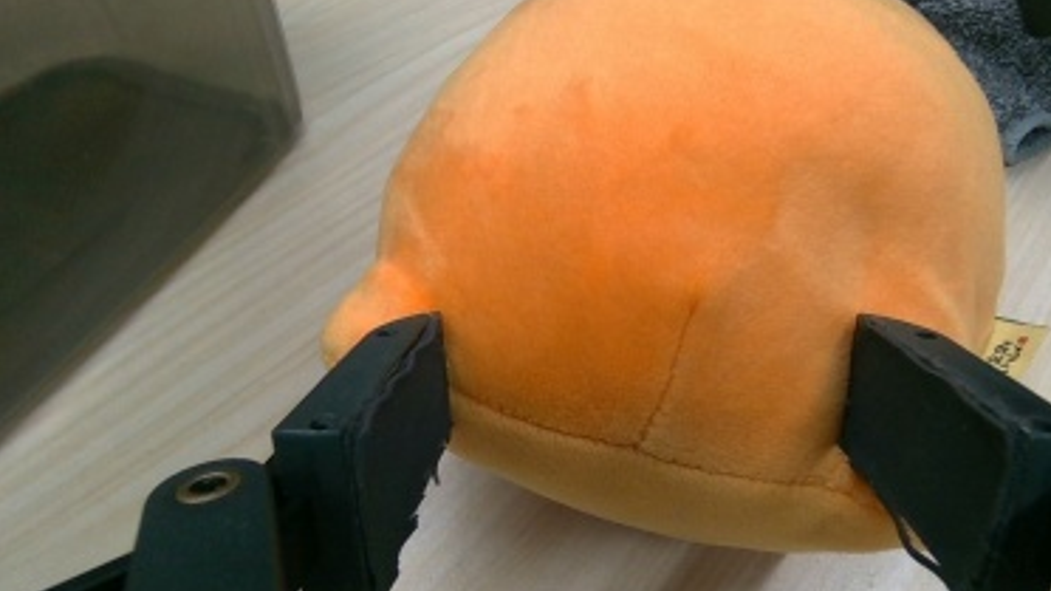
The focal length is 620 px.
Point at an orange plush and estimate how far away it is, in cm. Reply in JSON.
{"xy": [696, 179], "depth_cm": 8.8}
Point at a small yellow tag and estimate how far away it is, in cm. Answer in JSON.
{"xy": [1015, 340], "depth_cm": 18.9}
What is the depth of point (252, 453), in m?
0.161
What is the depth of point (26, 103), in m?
0.137
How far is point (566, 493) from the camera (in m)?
0.100
